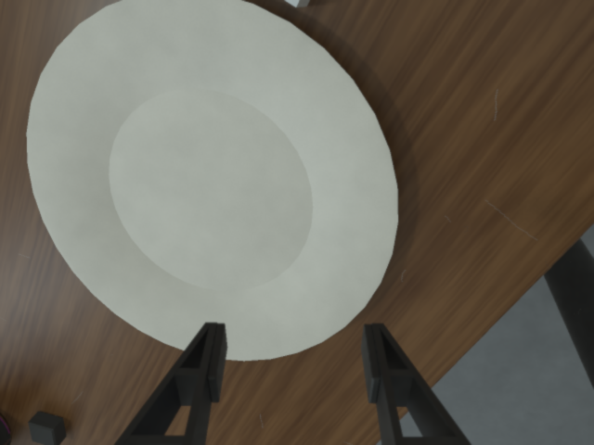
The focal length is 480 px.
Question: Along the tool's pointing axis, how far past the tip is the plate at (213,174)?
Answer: Around 15.3 centimetres to go.

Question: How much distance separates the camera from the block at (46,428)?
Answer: 42.5 centimetres, roughly.

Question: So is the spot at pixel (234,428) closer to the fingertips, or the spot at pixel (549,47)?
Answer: Looks like the spot at pixel (549,47).

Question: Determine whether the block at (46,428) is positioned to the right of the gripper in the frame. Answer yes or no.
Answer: No.

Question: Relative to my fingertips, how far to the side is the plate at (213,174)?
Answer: Around 5.1 centimetres left.

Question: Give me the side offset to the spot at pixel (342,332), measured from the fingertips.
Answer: 3.1 centimetres right to line up with the spot at pixel (342,332).

